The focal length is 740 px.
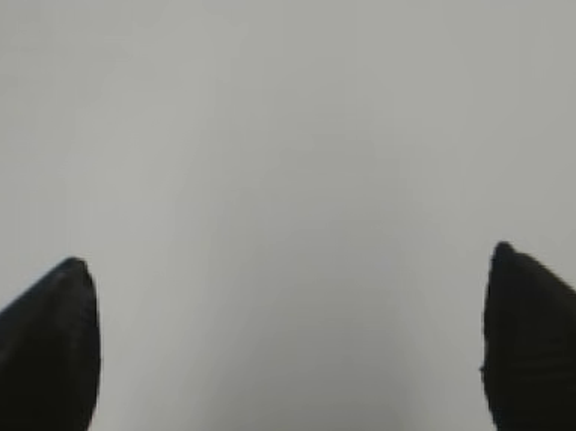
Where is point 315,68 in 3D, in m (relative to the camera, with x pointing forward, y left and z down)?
(0.436, -0.017, -0.088)

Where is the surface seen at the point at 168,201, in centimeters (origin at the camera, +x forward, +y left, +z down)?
(38.5, 6.2, -0.8)

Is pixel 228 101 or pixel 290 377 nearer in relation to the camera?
pixel 290 377

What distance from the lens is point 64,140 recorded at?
1.307 feet

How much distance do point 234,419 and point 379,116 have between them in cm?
18.5

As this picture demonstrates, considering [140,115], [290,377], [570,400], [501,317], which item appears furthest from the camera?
[140,115]

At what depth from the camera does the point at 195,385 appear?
0.341 meters

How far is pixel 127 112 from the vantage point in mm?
411

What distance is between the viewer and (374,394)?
344mm

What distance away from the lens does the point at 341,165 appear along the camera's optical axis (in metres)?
0.403

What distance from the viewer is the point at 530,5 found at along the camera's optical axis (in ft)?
1.560

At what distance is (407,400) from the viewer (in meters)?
0.344

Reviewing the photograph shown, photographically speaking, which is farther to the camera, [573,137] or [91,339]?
[573,137]

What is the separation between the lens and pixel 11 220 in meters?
0.375

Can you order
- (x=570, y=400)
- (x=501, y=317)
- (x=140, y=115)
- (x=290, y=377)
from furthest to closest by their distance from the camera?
1. (x=140, y=115)
2. (x=290, y=377)
3. (x=501, y=317)
4. (x=570, y=400)

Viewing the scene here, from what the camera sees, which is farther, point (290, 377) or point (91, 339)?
point (290, 377)

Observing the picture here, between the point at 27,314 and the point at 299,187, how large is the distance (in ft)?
0.979

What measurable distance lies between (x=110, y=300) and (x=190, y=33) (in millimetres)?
175

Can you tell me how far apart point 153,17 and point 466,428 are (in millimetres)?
291

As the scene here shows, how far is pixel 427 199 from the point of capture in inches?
15.57

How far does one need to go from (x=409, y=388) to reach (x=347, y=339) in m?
0.035

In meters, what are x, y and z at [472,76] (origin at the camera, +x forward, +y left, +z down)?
(0.441, -0.112, -0.084)
